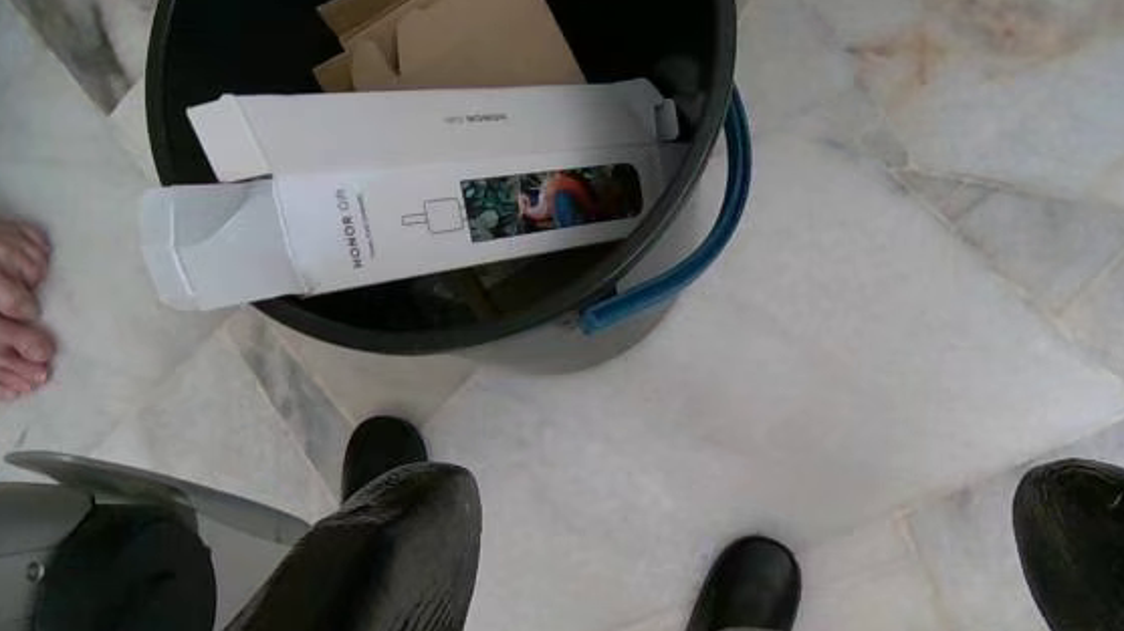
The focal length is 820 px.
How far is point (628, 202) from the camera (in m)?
0.51
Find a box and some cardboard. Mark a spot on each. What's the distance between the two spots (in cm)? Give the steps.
Box: pixel (416, 188), depth ≈ 43.0 cm
Cardboard: pixel (453, 15), depth ≈ 47.2 cm
Offset across the image ≈ 11.5 cm
Depth offset = 47.2 - 43.0 = 4.2 cm
Distance = √(offset across the image² + depth offset²) = √(11.5² + 4.2²) = 12.2 cm
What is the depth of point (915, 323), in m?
0.61
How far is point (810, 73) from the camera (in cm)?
62.4
